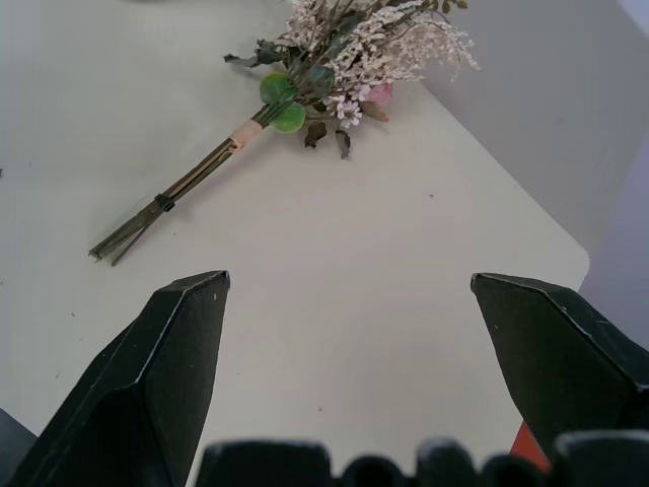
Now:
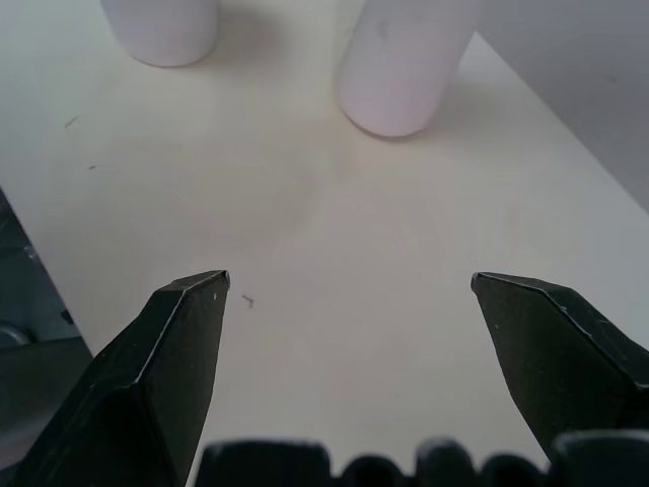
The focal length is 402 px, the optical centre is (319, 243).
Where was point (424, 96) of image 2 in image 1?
out of view
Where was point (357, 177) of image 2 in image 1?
[111, 41]
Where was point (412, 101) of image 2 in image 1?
out of view
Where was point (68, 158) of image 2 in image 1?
out of view
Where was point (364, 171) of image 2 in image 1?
[118, 35]
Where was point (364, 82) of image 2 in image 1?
out of view
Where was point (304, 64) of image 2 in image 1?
out of view
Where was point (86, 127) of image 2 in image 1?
out of view
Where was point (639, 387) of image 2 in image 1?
on the gripper
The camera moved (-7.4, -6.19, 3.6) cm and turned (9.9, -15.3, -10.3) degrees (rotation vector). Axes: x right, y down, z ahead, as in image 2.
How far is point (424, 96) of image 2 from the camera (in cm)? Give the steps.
In image 1: out of view, so can't triangulate
Estimated depth ≈ 28.1 cm
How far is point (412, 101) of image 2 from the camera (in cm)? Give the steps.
In image 1: out of view, so can't triangulate
Estimated depth ≈ 28.2 cm
